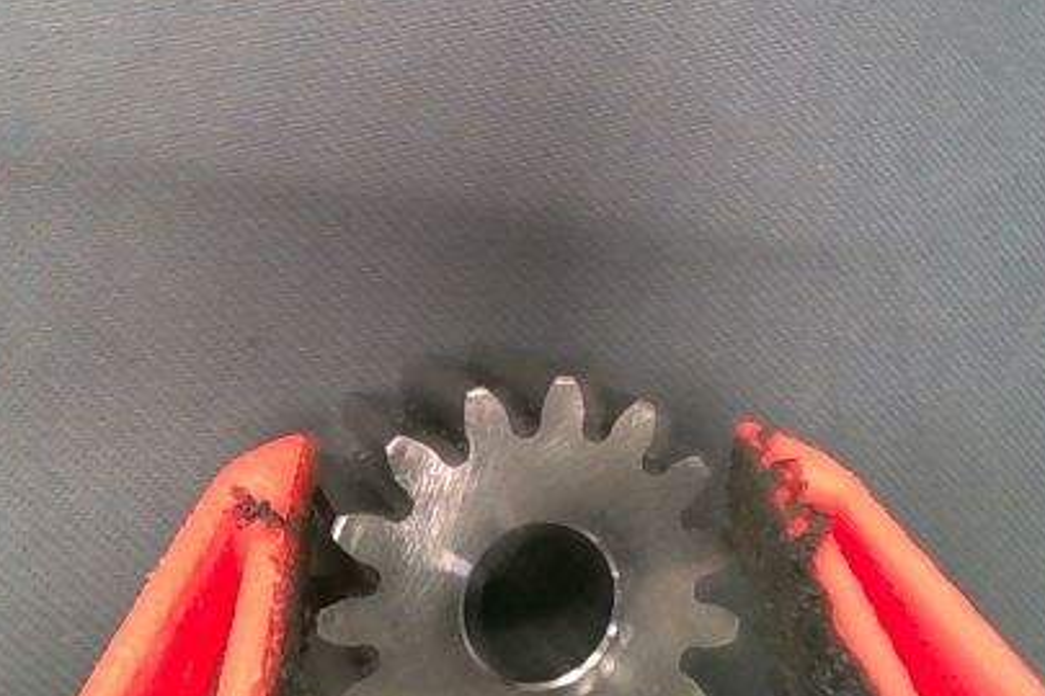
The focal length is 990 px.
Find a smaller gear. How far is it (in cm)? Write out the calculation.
Pixel: (527, 630)
Edges: (328, 640), (711, 572)
Apparent size = √((711 - 328)² + (640 - 572)²) = 389 px
True size ≈ 3.5 cm
Depth = focal length × true size / apparent size = 990 × 3.5 / 389 = 8.9 cm
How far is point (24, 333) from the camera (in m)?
0.112
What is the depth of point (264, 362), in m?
0.118
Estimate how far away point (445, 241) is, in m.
0.124
